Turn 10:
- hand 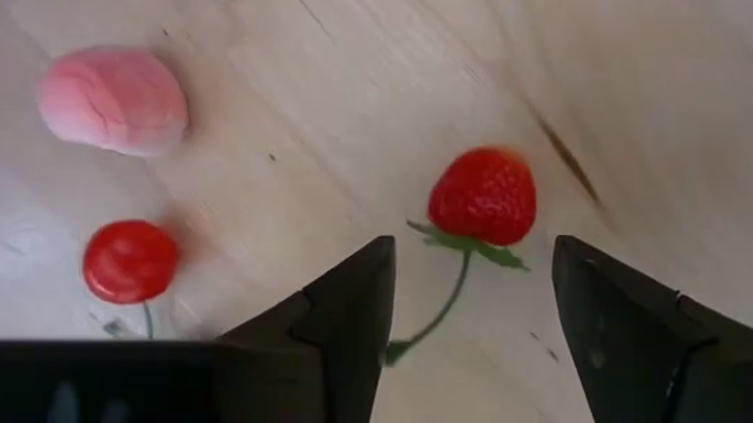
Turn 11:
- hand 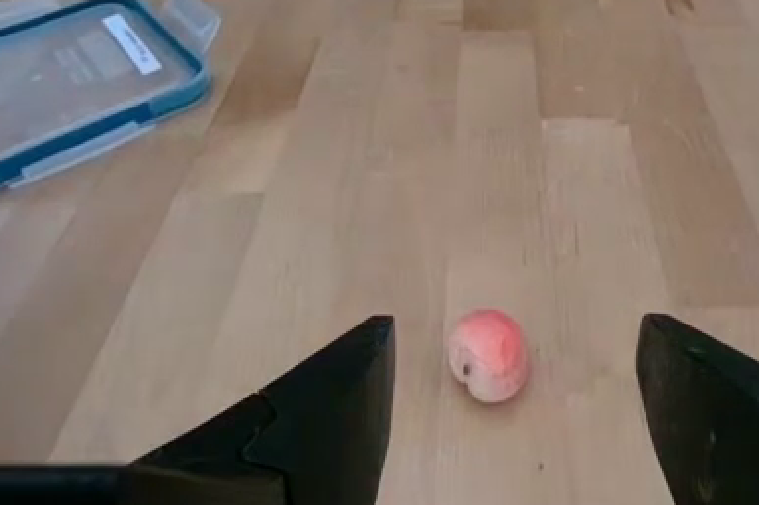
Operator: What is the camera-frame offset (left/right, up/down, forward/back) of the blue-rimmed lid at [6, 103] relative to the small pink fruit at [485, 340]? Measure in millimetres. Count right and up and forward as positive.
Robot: [-279, +116, +151]
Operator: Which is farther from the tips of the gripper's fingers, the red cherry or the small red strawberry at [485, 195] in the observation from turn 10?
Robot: red cherry
